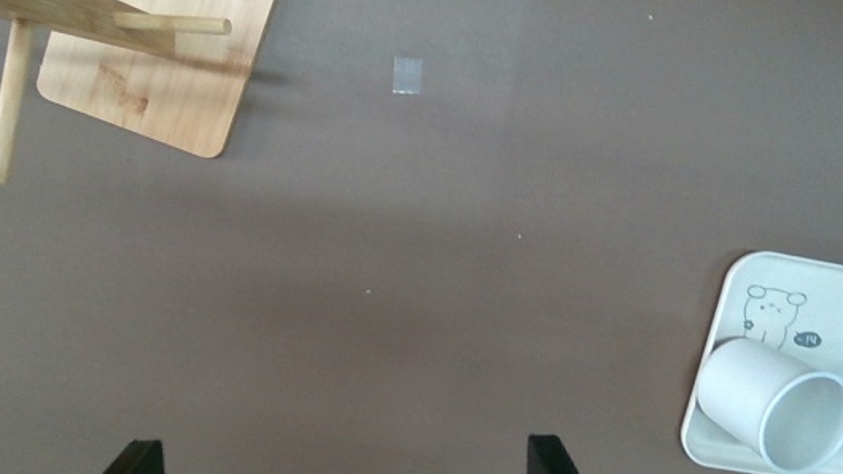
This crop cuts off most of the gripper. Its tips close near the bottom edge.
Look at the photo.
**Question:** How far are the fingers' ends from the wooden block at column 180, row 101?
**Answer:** 42.1 centimetres

